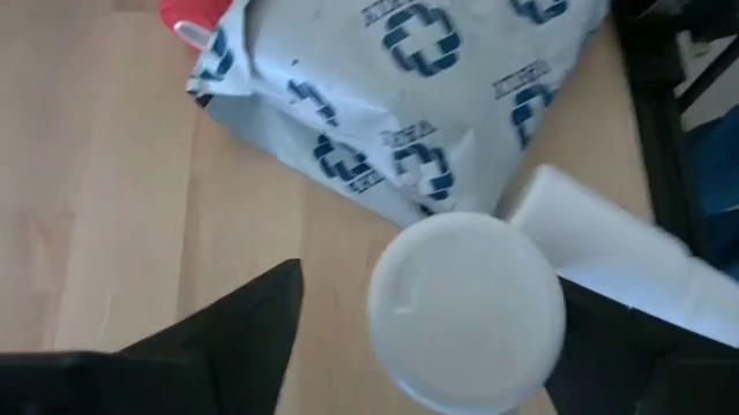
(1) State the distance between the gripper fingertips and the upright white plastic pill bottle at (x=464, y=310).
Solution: about 3.8 centimetres
